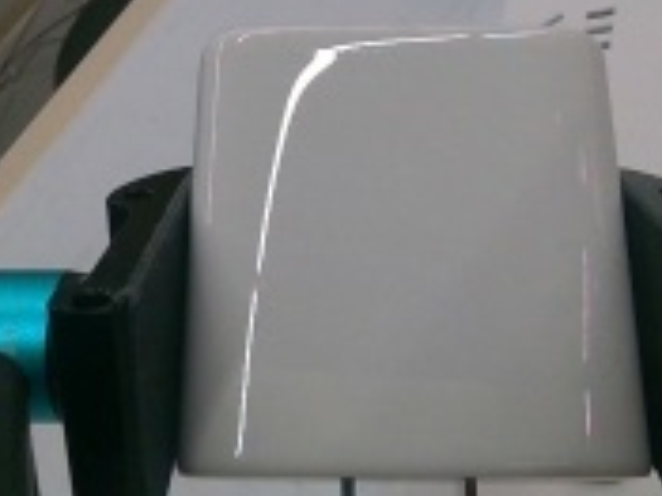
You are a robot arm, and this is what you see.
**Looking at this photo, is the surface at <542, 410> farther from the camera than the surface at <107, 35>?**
no

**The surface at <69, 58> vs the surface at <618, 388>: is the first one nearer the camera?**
no

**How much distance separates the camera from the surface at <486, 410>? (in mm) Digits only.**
73

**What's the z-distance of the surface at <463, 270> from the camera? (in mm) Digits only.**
76

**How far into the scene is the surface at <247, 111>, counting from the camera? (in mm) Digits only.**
82

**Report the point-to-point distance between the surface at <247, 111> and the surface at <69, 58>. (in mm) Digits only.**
1058

